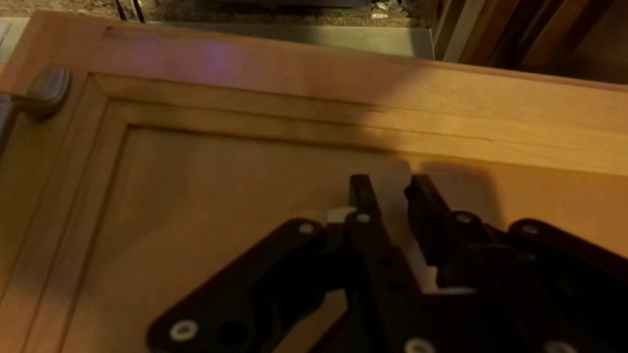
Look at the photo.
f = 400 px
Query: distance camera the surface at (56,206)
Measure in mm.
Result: about 150 millimetres
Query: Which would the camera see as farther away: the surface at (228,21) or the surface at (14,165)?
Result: the surface at (228,21)
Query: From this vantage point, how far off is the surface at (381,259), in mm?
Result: about 98 millimetres
